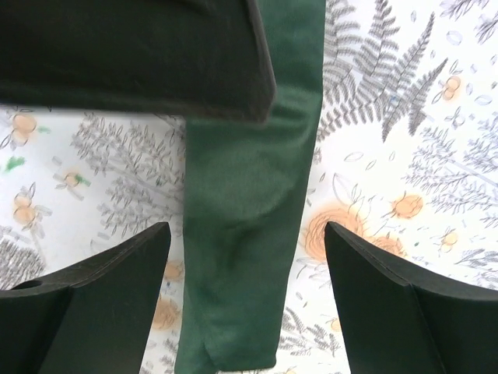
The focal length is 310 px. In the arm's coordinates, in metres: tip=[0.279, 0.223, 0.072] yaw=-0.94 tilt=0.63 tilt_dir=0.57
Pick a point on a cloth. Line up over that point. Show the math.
Cloth: at (246, 173)
Spot straight below the gripper: (245, 212)
Error right in the picture ≈ 0.002 m
Error up in the picture ≈ 0.022 m
Picture right, in the arm's axes = (cos(yaw), sin(yaw)) = (cos(-0.94), sin(-0.94)) = (0.590, -0.808)
Picture up, in the arm's axes = (-sin(yaw), cos(yaw)) = (0.808, 0.590)
Move = error right × picture right + error up × picture up = 0.002 × (0.590, -0.808) + 0.022 × (0.808, 0.590) = (0.019, 0.011) m
New position = tip + move = (0.279, 0.223) + (0.019, 0.011) = (0.298, 0.234) m
Length of the move = √(0.019² + 0.011²) = 0.022 m
Lined up before the move (within 0.02 m)? 0.022 ≥ 0.02, so no
